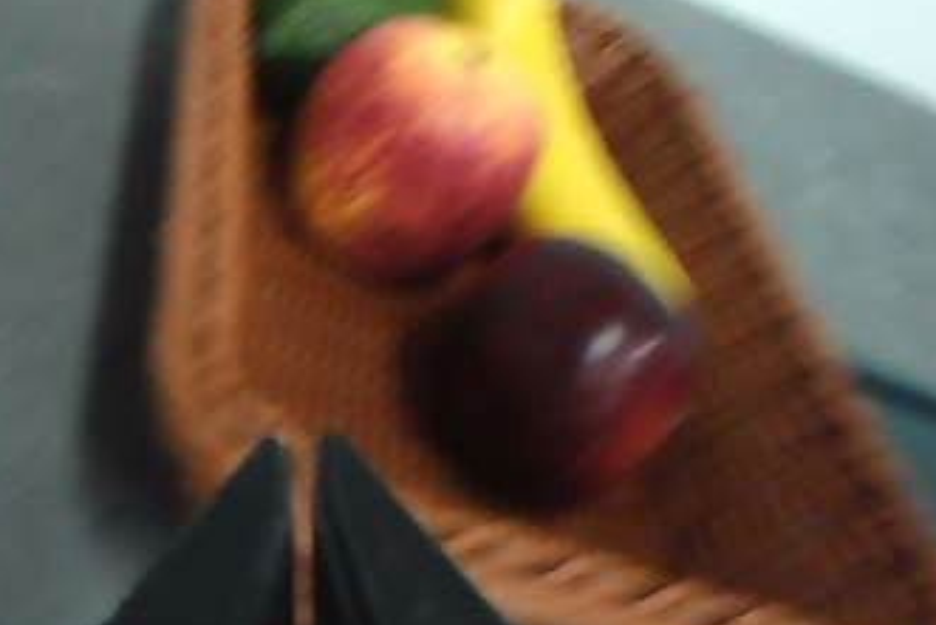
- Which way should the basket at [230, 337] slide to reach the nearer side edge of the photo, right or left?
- Left.
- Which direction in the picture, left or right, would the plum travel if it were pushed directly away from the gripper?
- Right.
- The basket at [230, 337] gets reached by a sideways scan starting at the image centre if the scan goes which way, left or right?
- Left.
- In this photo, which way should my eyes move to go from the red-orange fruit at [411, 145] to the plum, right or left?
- Right.
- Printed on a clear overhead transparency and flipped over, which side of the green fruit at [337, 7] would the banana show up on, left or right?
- Left.
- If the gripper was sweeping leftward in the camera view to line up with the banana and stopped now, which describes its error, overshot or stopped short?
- Overshot.
